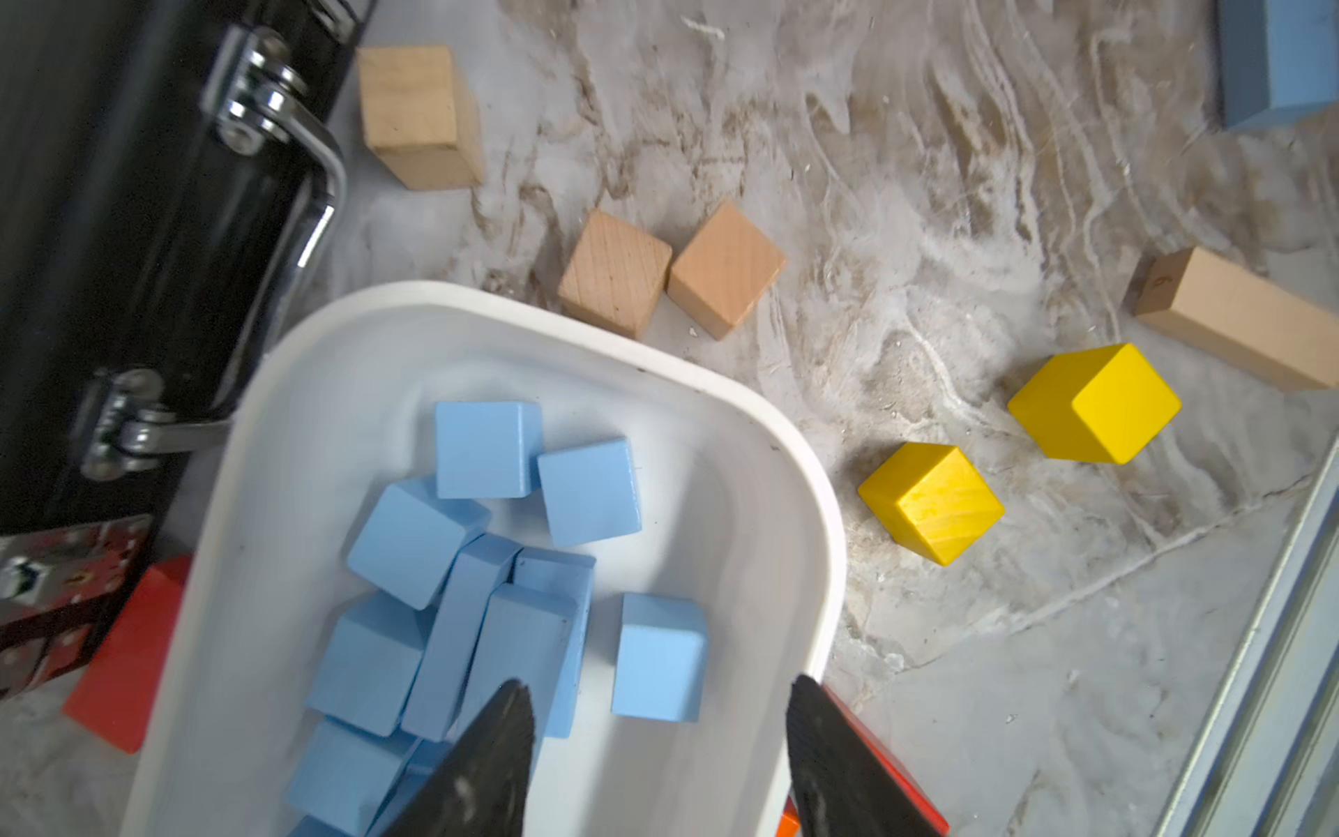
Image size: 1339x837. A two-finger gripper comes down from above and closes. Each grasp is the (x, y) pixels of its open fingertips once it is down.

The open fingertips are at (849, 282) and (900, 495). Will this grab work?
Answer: No

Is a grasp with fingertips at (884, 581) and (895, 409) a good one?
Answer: Yes

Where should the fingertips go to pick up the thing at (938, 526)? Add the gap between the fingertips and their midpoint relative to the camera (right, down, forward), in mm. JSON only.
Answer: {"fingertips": [[860, 564], [983, 455]], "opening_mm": 63, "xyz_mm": [102, 29, 185]}

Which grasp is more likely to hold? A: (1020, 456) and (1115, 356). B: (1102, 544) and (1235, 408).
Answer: A

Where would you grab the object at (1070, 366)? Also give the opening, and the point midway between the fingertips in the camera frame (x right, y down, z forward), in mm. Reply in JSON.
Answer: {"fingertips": [[1025, 314], [1133, 472]], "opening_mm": 75, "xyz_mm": [166, -14, 186]}

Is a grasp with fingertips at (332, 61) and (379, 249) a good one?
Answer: No

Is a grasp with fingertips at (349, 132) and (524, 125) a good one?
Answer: No

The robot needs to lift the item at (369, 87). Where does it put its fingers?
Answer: [[416, 43], [459, 231]]

